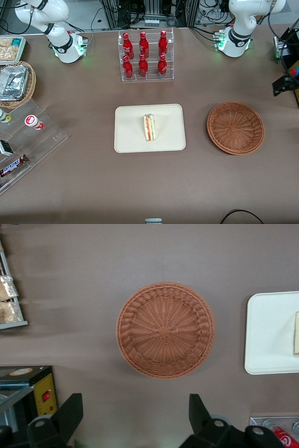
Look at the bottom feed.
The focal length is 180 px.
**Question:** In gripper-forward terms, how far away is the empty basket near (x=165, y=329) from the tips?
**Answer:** 42.1 centimetres

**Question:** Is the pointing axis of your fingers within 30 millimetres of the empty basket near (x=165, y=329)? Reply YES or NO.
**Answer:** NO

